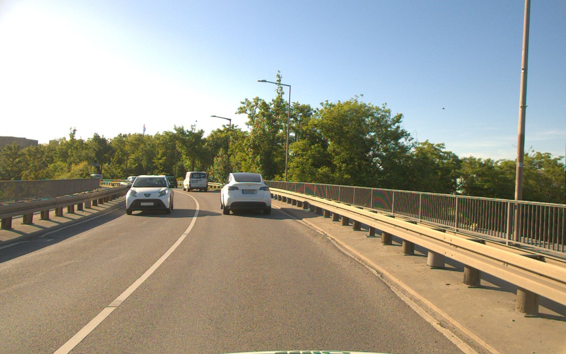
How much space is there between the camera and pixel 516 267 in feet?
16.4

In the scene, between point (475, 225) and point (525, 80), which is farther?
point (475, 225)

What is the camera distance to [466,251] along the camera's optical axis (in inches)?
242

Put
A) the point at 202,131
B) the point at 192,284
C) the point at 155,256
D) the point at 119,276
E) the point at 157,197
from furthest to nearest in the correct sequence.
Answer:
the point at 202,131, the point at 157,197, the point at 155,256, the point at 119,276, the point at 192,284

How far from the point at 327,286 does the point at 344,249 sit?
11.2ft

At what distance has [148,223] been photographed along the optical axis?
15.6 meters

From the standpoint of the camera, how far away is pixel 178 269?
26.0 ft

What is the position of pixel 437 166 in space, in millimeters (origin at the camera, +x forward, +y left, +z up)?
(45628, -14353, 724)

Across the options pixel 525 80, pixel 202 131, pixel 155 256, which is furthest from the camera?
pixel 202 131

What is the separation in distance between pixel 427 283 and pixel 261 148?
139 feet

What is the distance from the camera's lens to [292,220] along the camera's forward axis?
53.8 ft

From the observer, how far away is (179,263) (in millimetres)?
8285

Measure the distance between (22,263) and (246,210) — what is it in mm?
10238

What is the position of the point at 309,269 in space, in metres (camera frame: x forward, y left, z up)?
(8.00, -0.37, -1.52)

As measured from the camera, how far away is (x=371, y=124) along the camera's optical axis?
41.7 m

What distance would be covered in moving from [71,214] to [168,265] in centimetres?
1097

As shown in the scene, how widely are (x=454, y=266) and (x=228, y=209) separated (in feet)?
38.2

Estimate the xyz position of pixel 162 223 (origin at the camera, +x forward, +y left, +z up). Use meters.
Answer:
(15.79, 4.15, -1.56)

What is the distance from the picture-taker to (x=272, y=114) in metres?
46.4

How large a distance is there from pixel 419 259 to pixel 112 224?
10.5 m

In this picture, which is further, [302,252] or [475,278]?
[302,252]

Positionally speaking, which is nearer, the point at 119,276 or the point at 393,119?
the point at 119,276

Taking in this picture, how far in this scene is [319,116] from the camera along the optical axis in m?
44.5
